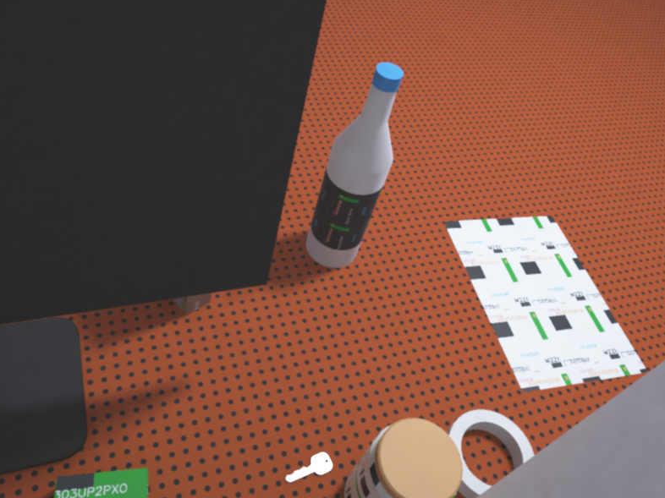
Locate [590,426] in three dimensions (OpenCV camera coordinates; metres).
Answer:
(0.155, 0.107, 0.343)

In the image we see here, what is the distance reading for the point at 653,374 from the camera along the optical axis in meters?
0.309

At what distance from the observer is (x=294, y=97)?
16.23 inches

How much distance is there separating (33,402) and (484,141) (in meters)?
0.851

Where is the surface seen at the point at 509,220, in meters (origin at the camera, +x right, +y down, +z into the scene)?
(0.296, -0.048, 0.956)

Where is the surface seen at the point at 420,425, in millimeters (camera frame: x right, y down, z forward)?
(85, 170, 549)

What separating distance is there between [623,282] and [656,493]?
32.08 inches

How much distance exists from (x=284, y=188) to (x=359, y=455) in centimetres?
33.9

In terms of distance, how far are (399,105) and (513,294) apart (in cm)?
44.4

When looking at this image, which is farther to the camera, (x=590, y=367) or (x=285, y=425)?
(x=590, y=367)

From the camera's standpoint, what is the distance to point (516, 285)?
2.842ft

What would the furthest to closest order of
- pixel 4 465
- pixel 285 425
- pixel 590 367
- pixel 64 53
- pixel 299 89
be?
1. pixel 590 367
2. pixel 285 425
3. pixel 4 465
4. pixel 299 89
5. pixel 64 53

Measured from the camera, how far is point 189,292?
1.843ft

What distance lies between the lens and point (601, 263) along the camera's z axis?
937mm

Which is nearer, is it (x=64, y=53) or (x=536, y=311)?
(x=64, y=53)

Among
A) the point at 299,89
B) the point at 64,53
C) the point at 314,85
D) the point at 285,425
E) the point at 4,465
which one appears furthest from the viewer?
the point at 314,85

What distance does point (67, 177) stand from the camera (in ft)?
1.323

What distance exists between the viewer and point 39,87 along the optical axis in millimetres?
343

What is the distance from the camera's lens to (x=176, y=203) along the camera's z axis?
0.458m

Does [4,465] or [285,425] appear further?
[285,425]

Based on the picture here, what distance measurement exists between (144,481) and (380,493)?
23.2 cm

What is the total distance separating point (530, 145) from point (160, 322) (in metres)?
0.773

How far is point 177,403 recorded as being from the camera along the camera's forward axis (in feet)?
2.112
